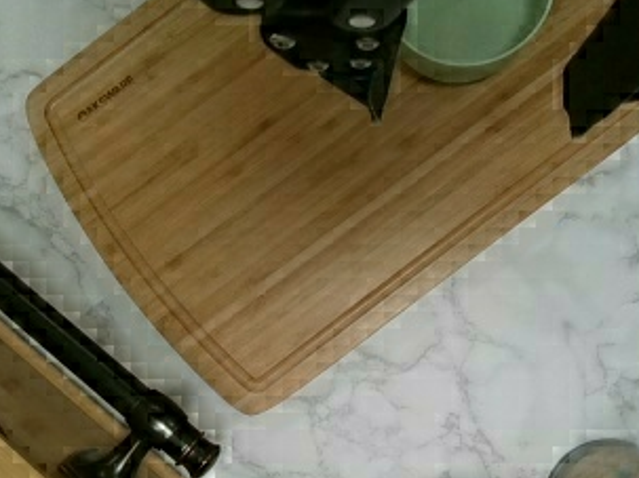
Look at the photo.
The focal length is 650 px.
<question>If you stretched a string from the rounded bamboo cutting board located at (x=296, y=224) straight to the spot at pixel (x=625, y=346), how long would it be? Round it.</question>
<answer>10 in</answer>
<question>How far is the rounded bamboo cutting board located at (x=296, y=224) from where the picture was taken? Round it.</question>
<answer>19 in</answer>
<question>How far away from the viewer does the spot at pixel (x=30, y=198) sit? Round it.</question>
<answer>20 in</answer>
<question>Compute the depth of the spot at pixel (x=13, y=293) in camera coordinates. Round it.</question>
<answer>16 in</answer>
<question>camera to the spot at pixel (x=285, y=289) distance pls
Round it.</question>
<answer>19 in</answer>
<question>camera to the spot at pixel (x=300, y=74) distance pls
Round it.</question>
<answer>19 in</answer>
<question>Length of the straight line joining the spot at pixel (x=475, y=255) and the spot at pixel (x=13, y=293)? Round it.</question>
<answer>12 in</answer>
